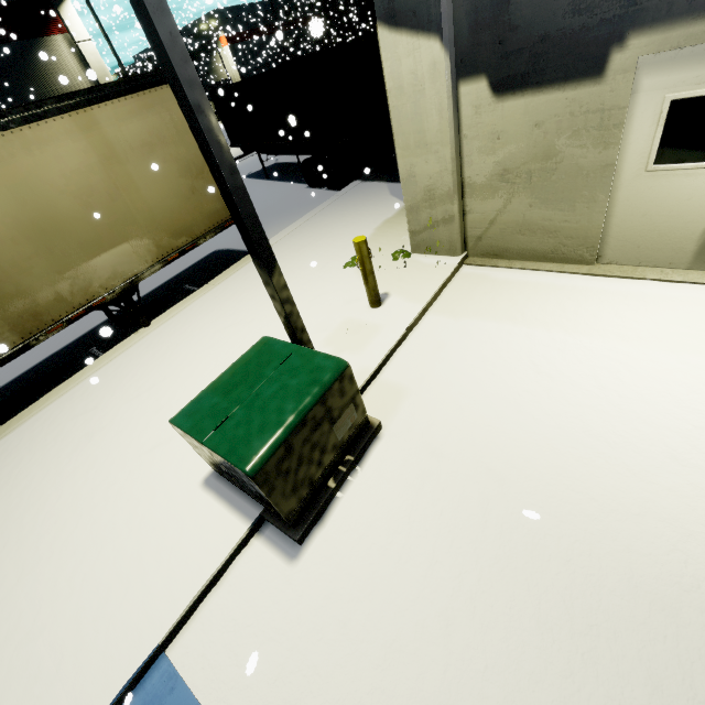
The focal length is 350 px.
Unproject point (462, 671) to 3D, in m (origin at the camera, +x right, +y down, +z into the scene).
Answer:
(0.76, 2.20, 2.43)

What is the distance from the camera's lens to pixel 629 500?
2.94 meters

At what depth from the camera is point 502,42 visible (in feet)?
14.0

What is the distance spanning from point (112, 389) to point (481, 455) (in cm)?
583

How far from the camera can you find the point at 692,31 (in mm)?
3436

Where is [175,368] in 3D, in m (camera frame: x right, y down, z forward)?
(-2.95, 0.27, 5.89)

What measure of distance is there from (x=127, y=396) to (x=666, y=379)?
7172 millimetres

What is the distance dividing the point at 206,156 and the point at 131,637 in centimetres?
416

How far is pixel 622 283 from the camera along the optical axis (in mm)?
4926

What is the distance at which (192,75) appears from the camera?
273 cm

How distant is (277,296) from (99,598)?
336 cm

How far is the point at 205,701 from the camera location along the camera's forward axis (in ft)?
8.74

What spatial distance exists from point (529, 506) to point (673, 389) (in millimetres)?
2018

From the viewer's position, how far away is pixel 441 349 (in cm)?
486

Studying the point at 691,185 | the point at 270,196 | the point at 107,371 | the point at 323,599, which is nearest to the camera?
the point at 323,599

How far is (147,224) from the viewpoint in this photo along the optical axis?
665 centimetres

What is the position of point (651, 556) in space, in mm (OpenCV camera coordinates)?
(2230, 1524, 2629)

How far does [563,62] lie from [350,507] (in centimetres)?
550

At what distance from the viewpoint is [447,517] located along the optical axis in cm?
320

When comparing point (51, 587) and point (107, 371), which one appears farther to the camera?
point (107, 371)

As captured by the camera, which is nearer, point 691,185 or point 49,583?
point 49,583

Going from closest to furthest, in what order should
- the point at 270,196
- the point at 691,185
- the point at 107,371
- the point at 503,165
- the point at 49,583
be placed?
the point at 49,583 → the point at 691,185 → the point at 503,165 → the point at 107,371 → the point at 270,196

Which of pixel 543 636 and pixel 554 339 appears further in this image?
pixel 554 339
